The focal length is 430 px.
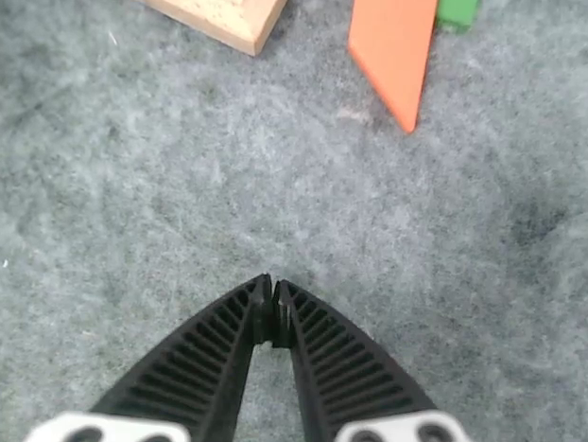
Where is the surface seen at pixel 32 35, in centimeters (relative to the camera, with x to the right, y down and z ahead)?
(-9.5, -6.7, 15.7)

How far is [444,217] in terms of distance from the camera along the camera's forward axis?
158 mm

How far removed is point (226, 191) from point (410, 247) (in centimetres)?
7.1

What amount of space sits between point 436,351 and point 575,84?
116 mm

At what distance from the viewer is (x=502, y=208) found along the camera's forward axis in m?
0.159

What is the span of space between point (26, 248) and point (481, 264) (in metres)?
0.163

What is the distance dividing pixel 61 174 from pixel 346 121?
10.4cm

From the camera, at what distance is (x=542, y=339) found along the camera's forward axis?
0.511 ft

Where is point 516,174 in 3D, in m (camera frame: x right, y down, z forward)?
(0.084, -0.018, 0.160)

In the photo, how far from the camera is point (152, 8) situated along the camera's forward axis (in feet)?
0.526

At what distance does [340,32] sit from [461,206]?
8.0cm

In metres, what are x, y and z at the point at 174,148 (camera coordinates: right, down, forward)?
(-0.043, -0.026, 0.157)

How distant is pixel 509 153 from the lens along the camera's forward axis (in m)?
0.161

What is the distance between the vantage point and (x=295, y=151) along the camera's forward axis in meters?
0.158

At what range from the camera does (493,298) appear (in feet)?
0.512

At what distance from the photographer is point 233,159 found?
0.515 feet

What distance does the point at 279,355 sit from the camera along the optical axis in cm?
15.3

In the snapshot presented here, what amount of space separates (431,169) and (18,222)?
0.490 feet
